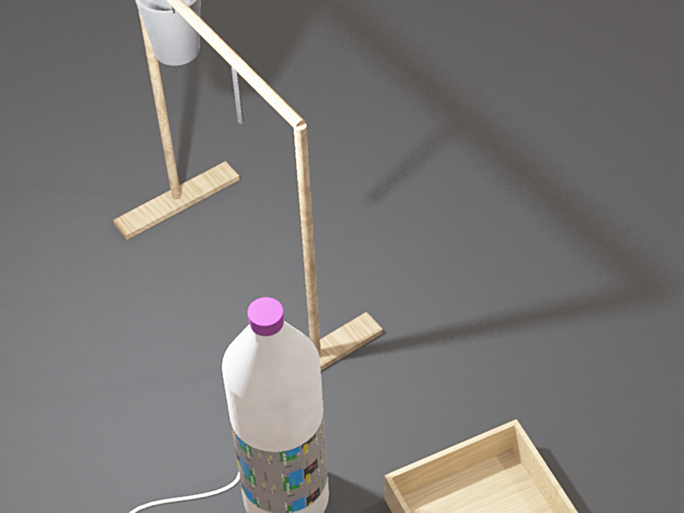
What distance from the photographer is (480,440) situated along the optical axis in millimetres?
1432

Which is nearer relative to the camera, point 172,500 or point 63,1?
point 172,500

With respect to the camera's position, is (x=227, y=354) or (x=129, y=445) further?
(x=129, y=445)

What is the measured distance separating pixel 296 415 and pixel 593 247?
0.532 meters

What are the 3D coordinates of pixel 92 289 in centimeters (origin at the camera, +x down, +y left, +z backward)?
(3.8, 28.8, -162.8)

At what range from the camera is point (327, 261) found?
1.646 meters

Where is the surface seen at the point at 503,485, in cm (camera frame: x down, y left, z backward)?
(23.5, -16.6, -144.5)

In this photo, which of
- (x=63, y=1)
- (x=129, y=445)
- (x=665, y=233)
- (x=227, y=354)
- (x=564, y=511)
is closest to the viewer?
(x=227, y=354)

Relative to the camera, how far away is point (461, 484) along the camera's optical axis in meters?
1.447

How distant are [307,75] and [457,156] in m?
0.242

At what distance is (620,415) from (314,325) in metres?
0.340

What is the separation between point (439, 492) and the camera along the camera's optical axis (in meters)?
1.442

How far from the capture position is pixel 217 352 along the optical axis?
1.566 metres

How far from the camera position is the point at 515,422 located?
56.76 inches

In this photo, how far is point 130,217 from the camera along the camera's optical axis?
1.681 meters

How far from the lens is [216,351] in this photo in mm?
1567

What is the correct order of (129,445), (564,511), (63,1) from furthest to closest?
1. (63,1)
2. (129,445)
3. (564,511)

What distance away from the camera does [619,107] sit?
1795mm

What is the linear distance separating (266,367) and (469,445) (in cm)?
29.7

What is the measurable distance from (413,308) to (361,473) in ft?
0.733

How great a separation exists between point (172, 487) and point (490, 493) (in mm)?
328

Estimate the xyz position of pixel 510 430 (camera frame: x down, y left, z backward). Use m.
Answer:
(0.179, -0.172, -1.444)
